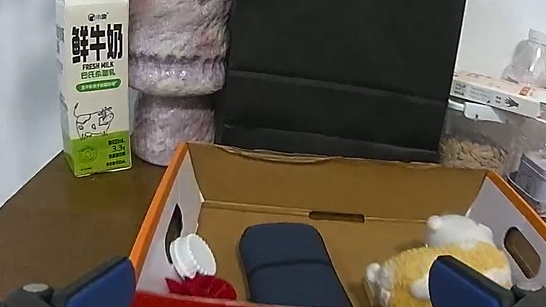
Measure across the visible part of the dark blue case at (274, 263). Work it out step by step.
True size ≈ 7.4 cm
Endpoints: (240, 262), (333, 266)
Apparent size = √((333 − 240)² + (266 − 262)²) = 93 px
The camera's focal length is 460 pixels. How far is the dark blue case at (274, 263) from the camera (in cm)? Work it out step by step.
Depth = focal length × true size ÷ apparent size = 460 × 7.4 ÷ 93 = 36.6 cm
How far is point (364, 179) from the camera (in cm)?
46.3
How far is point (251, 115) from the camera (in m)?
0.525
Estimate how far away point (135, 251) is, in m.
0.268
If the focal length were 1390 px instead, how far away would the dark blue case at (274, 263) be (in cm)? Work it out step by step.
Depth = focal length × true size ÷ apparent size = 1390 × 7.4 ÷ 93 = 110.6 cm
